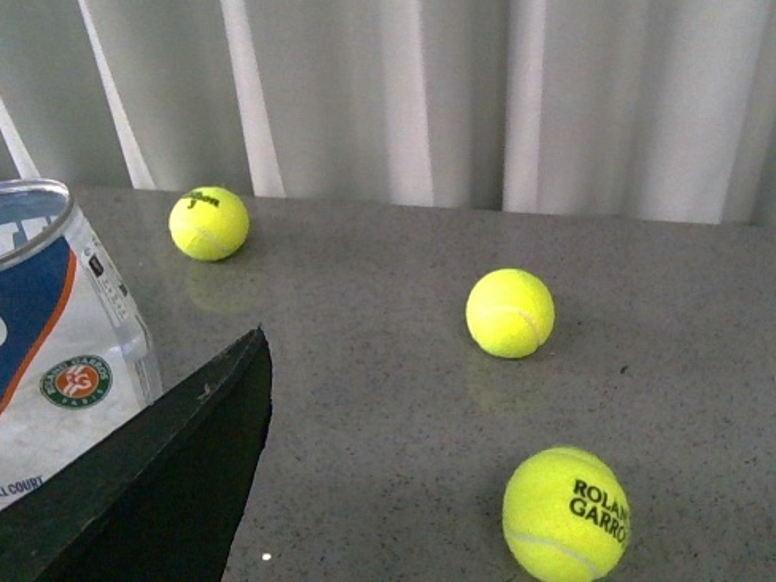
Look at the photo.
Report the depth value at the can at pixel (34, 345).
Depth: 0.24 meters.
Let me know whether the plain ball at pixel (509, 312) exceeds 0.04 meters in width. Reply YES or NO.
YES
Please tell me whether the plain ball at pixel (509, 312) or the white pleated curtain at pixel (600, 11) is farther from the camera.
That's the white pleated curtain.
